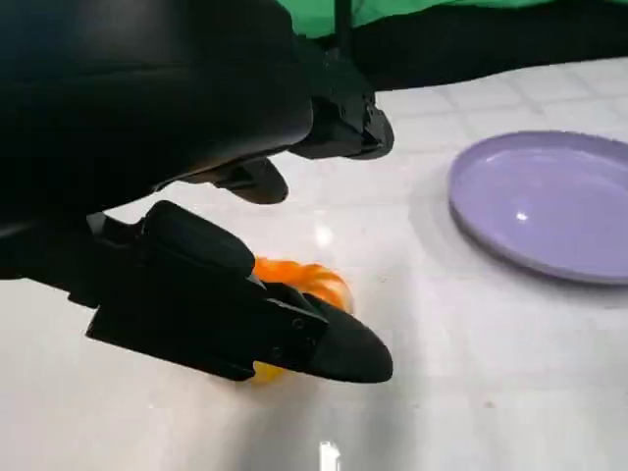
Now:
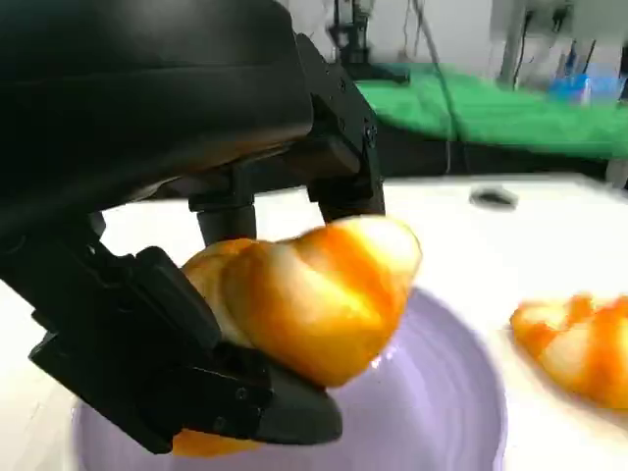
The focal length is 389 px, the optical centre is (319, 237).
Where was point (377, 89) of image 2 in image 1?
out of view
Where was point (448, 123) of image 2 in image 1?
out of view
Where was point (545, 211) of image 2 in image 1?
out of view
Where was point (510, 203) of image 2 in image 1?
out of view
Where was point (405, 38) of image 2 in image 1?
out of view
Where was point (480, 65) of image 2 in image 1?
out of view
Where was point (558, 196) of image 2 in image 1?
out of view
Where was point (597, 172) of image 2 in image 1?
out of view
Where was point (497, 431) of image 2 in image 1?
out of view
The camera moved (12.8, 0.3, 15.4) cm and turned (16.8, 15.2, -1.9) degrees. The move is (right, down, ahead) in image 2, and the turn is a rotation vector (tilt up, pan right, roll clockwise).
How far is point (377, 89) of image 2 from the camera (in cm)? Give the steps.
Match in image 1: out of view, so can't triangulate
Depth by eye ≈ 64.5 cm
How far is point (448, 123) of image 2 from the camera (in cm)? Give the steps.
Match in image 1: out of view, so can't triangulate
Depth by eye ≈ 50.9 cm
